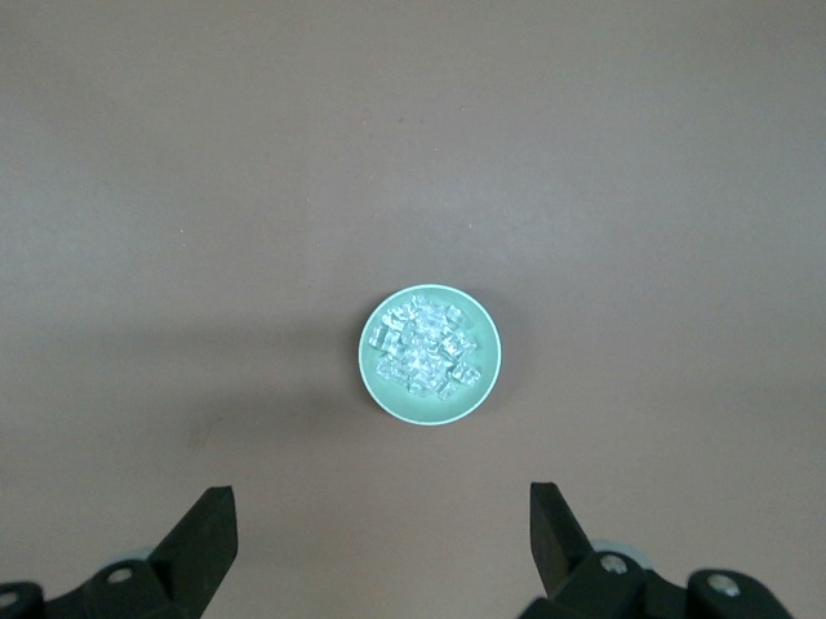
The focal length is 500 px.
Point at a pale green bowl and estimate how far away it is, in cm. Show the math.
Location: (480, 386)
Edge pixels: (358, 354), (501, 354)
Apparent size = 501 − 358 = 143 px
Physical size ≈ 13.6 cm
Distance from the camera = focal length × physical size / apparent size = 500 × 13.6 / 143 = 47.6 cm
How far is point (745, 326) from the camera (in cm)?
53.2
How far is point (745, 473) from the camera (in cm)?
54.6
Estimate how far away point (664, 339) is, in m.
0.530
